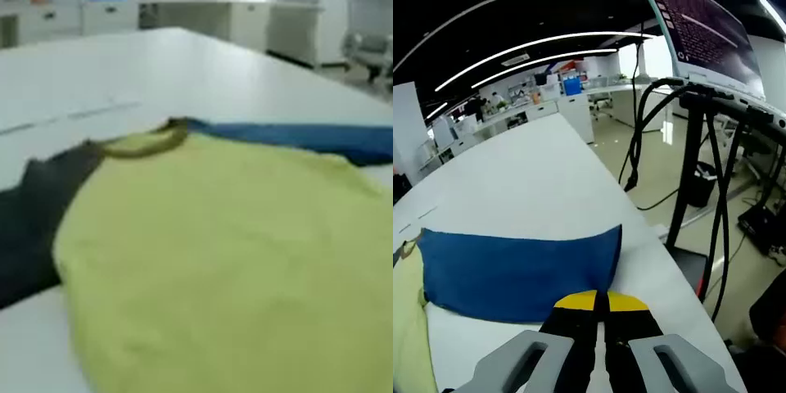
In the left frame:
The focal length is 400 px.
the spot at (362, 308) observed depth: 25.9 cm.
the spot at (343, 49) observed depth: 317.3 cm.
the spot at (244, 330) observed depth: 24.1 cm.
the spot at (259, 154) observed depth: 45.7 cm.
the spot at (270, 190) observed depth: 39.2 cm.
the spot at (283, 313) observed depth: 25.4 cm.
